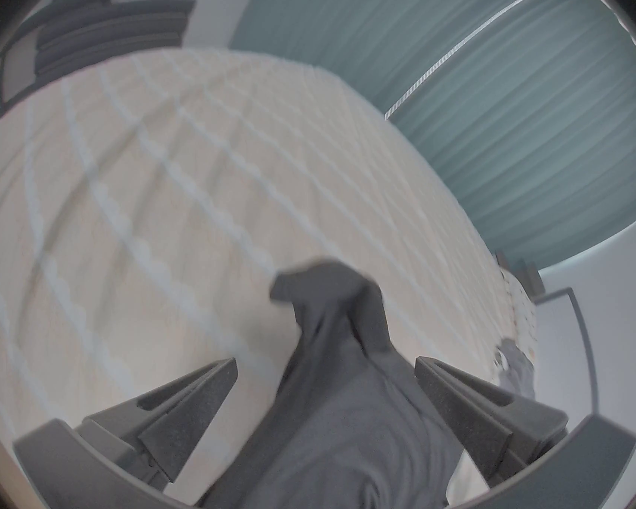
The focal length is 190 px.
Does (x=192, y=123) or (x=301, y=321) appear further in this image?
(x=192, y=123)

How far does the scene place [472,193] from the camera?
109.0 centimetres

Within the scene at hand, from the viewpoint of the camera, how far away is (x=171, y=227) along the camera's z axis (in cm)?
14.7

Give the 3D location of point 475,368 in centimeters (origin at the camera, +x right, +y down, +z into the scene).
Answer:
(36.7, 25.9, 32.2)

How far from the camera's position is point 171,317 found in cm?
12.0

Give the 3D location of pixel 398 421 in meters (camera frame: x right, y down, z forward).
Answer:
(0.092, 0.191, 0.165)

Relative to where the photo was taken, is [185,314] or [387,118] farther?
[387,118]

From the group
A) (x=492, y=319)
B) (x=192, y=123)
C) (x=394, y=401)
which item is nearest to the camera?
(x=394, y=401)

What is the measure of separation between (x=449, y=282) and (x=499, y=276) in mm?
874

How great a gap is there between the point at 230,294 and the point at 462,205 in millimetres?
1569

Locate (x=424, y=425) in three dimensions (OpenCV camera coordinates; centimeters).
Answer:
(14.3, 22.8, 18.0)

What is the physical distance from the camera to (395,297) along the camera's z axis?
260mm

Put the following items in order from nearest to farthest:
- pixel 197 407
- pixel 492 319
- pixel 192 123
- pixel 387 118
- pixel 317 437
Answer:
pixel 197 407 < pixel 317 437 < pixel 192 123 < pixel 492 319 < pixel 387 118

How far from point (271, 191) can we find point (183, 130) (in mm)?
147

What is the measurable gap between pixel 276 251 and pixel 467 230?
3.012ft

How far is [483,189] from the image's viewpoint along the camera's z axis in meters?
1.035

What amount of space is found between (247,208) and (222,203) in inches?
1.04

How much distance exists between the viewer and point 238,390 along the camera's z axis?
0.121 meters

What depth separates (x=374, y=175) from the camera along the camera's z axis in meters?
0.404

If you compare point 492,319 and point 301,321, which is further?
point 492,319

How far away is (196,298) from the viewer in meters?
0.136

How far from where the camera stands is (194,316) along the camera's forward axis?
0.130 metres

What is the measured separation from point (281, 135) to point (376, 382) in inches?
14.84
